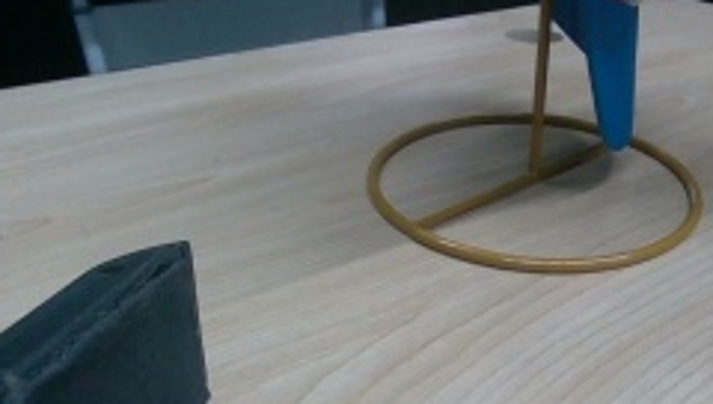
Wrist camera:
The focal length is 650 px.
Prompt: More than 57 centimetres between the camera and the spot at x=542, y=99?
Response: no

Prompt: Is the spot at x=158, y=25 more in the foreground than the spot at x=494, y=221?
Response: no

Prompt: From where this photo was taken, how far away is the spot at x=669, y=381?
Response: About 18.8 centimetres.

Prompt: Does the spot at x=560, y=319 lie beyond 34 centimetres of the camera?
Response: no

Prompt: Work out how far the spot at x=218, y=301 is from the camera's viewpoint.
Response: Approximately 24.2 centimetres.

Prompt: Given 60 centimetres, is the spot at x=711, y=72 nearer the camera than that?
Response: yes

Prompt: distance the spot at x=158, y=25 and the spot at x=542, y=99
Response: Straight line: 158.3 centimetres.

